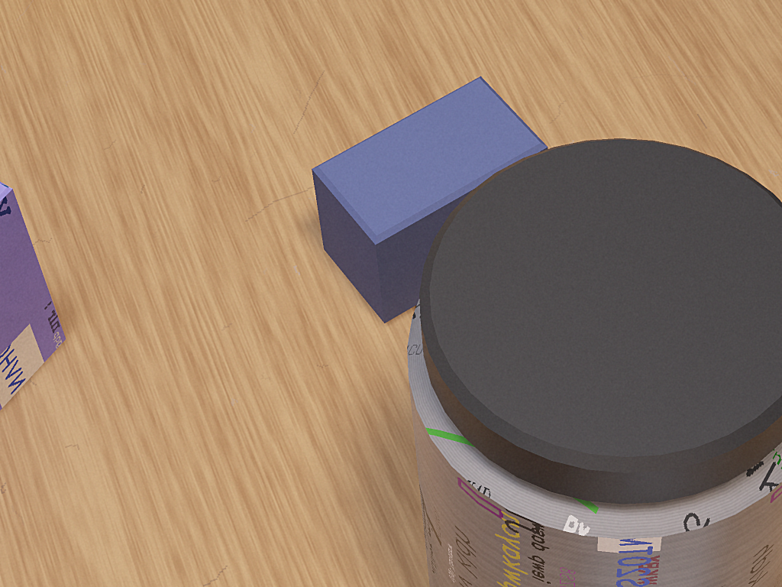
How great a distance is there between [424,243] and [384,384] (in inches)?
1.44

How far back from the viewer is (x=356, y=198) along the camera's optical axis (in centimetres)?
47.3

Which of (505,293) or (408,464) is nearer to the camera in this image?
(505,293)

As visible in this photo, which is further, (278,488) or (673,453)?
(278,488)

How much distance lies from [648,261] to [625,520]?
1.88 inches

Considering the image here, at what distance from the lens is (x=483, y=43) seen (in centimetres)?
54.8

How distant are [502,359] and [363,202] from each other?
0.13 metres

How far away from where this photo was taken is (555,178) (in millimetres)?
373

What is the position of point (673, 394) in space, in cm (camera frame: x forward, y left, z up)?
(34.4, -5.0, -1.8)

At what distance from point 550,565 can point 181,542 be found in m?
0.13

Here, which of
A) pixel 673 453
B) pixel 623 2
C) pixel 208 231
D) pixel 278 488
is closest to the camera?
pixel 673 453

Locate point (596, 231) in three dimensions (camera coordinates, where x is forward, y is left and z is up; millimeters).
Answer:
(366, -38, 12)

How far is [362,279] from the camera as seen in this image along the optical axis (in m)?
0.49

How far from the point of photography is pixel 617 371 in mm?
348

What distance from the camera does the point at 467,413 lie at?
0.35 meters

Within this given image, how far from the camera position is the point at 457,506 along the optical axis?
373mm

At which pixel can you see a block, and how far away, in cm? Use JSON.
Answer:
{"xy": [412, 189], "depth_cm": 47.4}

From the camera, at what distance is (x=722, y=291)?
1.168 feet
